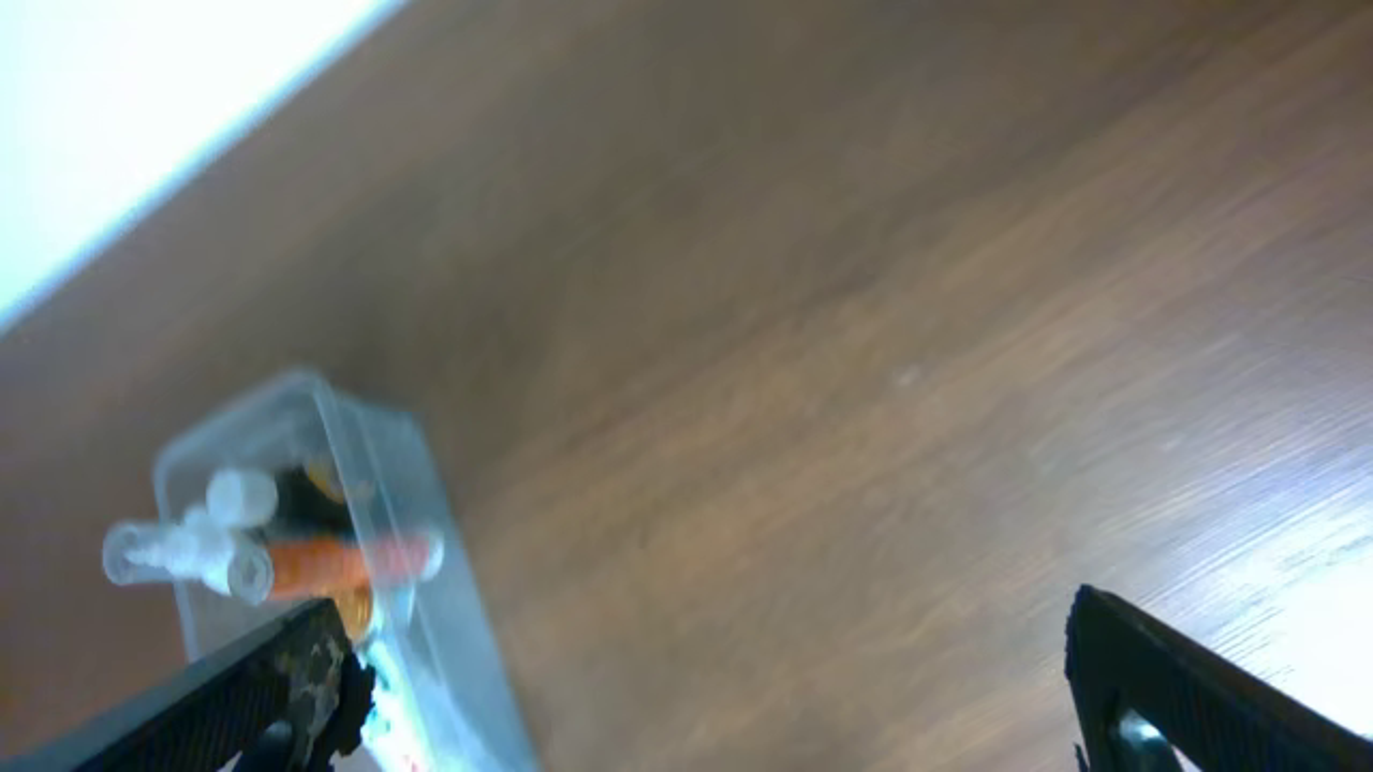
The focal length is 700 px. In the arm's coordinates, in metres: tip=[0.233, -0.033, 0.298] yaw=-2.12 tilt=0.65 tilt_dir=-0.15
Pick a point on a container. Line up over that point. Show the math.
Container: pixel (292, 425)
Going straight down, the gripper lands at: (839, 536)
Error right in the image ≈ -0.323 m
Error up in the image ≈ 0.062 m
Image right, in the arm's axes = (cos(yaw), sin(yaw)) = (cos(-2.12), sin(-2.12)) = (-0.522, -0.853)
Image up, in the arm's axes = (-sin(yaw), cos(yaw)) = (0.853, -0.522)
Move = error right × image right + error up × image up = -0.323 × (-0.522, -0.853) + 0.062 × (0.853, -0.522) = (0.221, 0.243) m
New position = tip + move = (0.233, -0.033) + (0.221, 0.243) = (0.454, 0.210) m
Distance to move = √(0.221² + 0.243²) = 0.328 m
Lined up before the move (within 0.02 m)? 0.328 ≥ 0.02, so no
